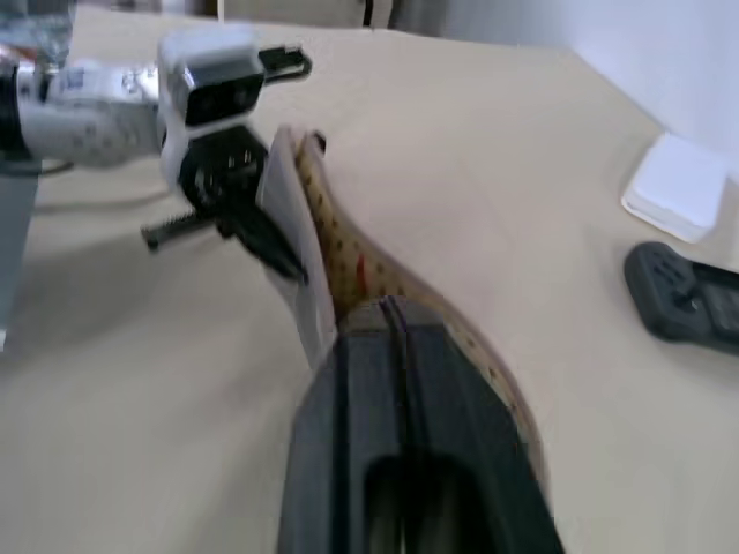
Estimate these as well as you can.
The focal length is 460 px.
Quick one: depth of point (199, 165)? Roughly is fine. 10in.
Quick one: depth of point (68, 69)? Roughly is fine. 11in.
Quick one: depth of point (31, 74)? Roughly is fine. 11in.
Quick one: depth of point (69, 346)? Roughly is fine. 11in.
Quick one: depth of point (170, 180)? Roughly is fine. 11in.
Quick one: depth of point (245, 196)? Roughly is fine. 10in.
